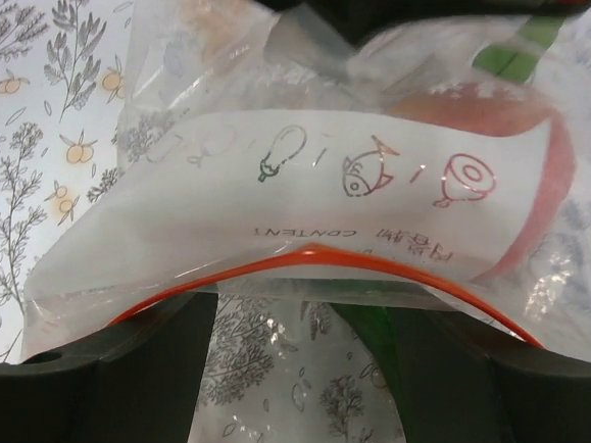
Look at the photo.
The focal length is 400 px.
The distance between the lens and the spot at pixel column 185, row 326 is 114 mm.
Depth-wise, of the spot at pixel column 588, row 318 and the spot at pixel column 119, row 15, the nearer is the spot at pixel column 588, row 318.
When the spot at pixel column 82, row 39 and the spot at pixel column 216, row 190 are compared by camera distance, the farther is the spot at pixel column 82, row 39.
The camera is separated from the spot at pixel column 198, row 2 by 245 mm.
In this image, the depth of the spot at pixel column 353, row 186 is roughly 104 mm.
